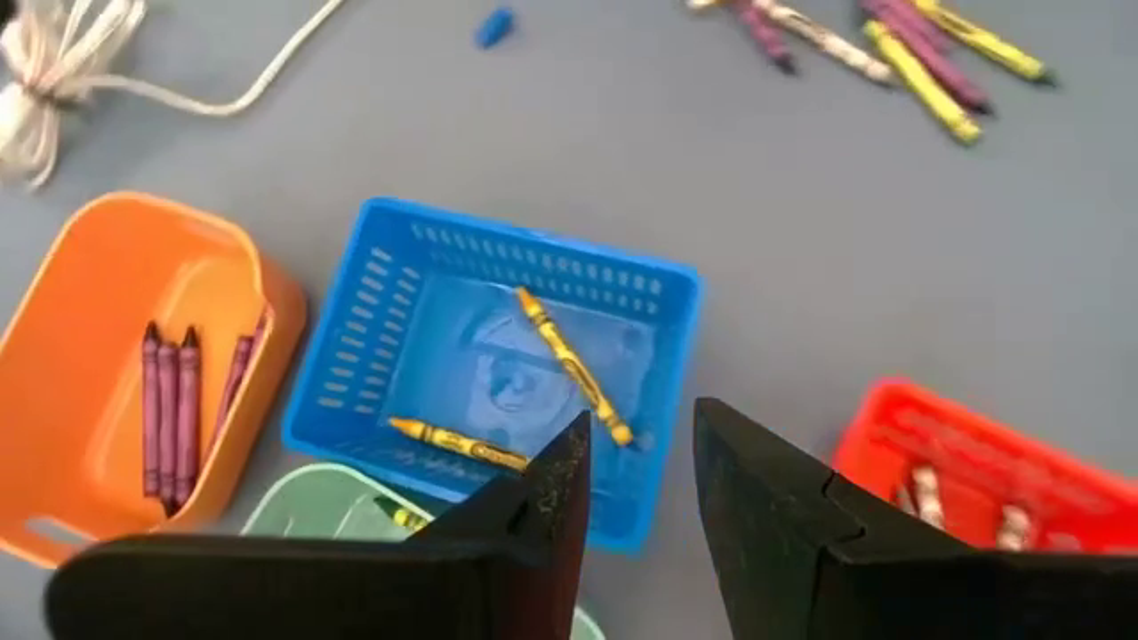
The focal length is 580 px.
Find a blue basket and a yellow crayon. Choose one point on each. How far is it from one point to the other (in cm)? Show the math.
Blue basket: at (429, 352), depth ≈ 29.1 cm
Yellow crayon: at (536, 312), depth ≈ 28.2 cm
Gap across the image ≈ 5.8 cm
Depth gap = 29.1 − 28.2 = 0.9 cm
Distance = √(gap across the image² + depth gap²) = √(5.8² + 0.9²) = 5.9 cm
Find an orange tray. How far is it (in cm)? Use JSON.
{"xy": [148, 260], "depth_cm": 29.3}
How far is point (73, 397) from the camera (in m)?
0.281
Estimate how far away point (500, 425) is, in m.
0.279
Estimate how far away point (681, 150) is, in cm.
30.4
